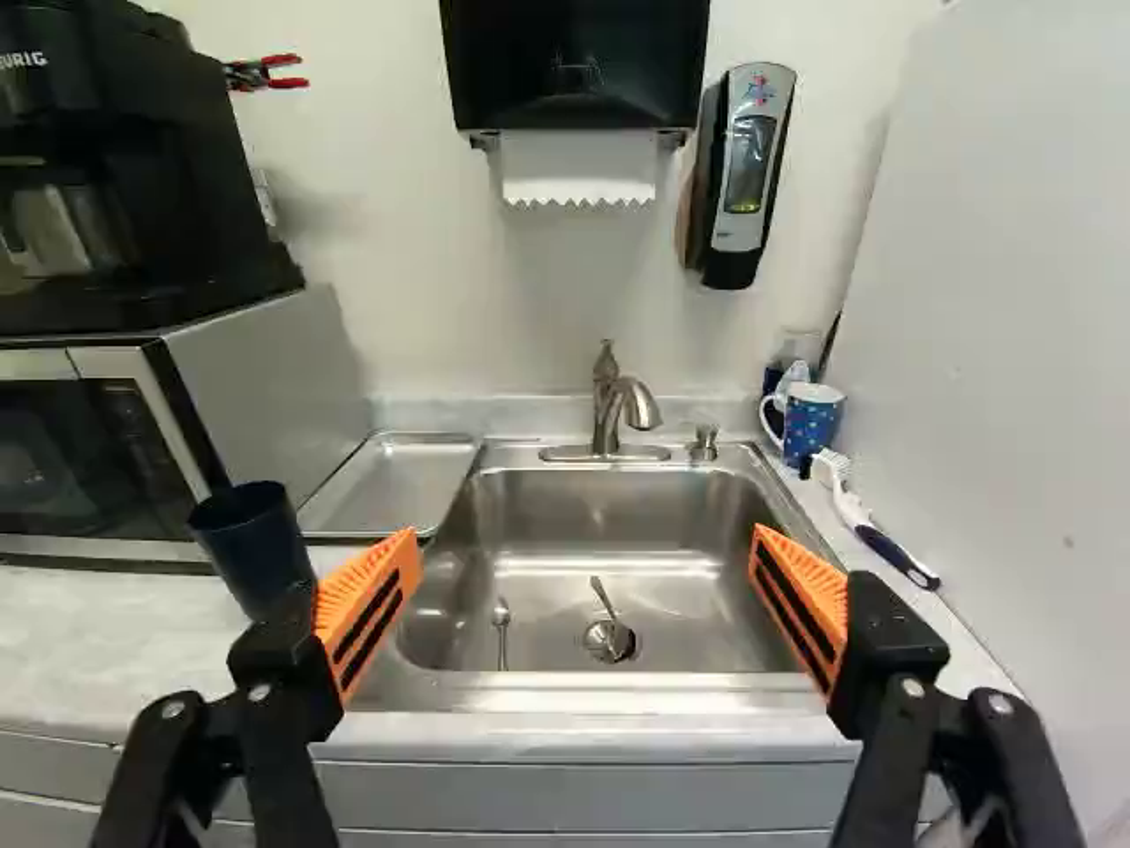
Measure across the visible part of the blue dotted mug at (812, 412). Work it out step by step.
True size ≈ 14.3 cm
Edges: (772, 438), (842, 394)
Size in pixels = √((842 - 772)² + (438 - 394)²) = 83 px
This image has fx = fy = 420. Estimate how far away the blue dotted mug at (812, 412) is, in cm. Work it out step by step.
Distance = focal length × true size / size in pixels = 420 × 14.3 / 83 = 72.4 cm
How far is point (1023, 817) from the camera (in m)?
0.076
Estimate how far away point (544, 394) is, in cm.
89.4
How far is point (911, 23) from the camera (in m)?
0.592
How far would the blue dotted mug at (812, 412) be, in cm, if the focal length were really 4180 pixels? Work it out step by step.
Distance = focal length × true size / size in pixels = 4180 × 14.3 / 83 = 720.2 cm
